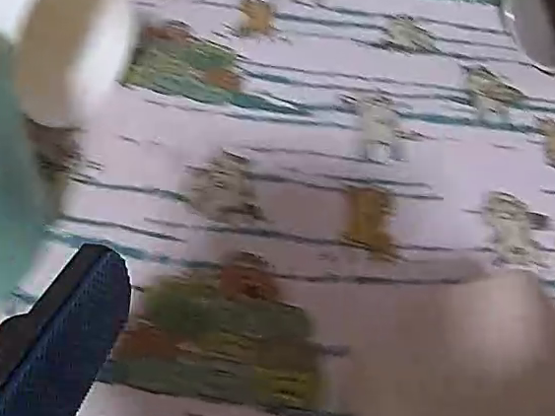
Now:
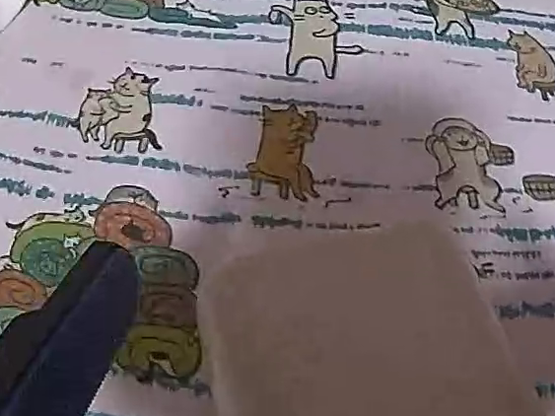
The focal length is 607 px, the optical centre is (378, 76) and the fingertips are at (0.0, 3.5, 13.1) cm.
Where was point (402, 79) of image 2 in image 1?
[455, 160]
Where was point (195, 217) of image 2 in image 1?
[301, 277]
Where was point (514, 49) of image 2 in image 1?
[541, 133]
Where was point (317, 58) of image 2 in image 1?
[384, 142]
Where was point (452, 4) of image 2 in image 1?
[487, 94]
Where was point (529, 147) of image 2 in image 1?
out of view
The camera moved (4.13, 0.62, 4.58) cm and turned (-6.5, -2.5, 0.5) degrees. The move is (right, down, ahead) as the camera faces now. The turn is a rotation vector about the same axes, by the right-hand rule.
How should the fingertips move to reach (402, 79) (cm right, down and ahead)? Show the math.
In image 1: (455, 160)
Lens distortion: small
With the camera's turn undone = (455, 160) rotated by (6.5, 2.5, -0.5) degrees = (482, 90)
Shift in x = 482 - 402 = 80 px
Pixels from centre = 482 - 378 = 104 px
Depth = (focal length · move right - pixels from centre · move ahead) / shift = (607 · 4.13 - 104 · 4.58) / 80 = (2506.91 - 476.32) / 80 = 2030.59 / 80 = 25.4 cm
Right of the camera = (x - centre x) · depth / focal length = (402 - 378) · 25.4 / 607 = 1.0 cm
Down from the camera = (y - centre y) · depth / focal length = (79 - 76) · 25.4 / 607 = 0.1 cm
Offset = (right, down, depth) - fingertips = (1.0, 0.1, 25.4) - (0.0, 3.5, 13.1) = (1.0, -3.4, 12.3) cm
Would the fingertips close on that exact spot? no
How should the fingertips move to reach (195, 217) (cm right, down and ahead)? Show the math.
In image 1: (301, 277)
Lens distortion: noticeable, but triangulation still works here
With the camera's turn undone = (301, 277) rotated by (6.5, 2.5, -0.5) degrees = (331, 203)
Shift in x = 331 - 195 = 136 px
Pixels from centre = 331 - 378 = -47 px
Depth = (focal length · move right - pixels from centre · move ahead) / shift = (607 · 4.13 - (-47) · 4.58) / 136 = (2506.91 - (-215.26)) / 136 = 2722.17 / 136 = 20.0 cm
Right of the camera ≈ -6.3 cm
Down from the camera ≈ 4.9 cm
Offset = (right, down, depth) - fingertips = (-6.3, 4.9, 20.0) - (0.0, 3.5, 13.1) = (-6.3, 1.4, 6.9) cm
Would the fingertips close on that exact spot? no
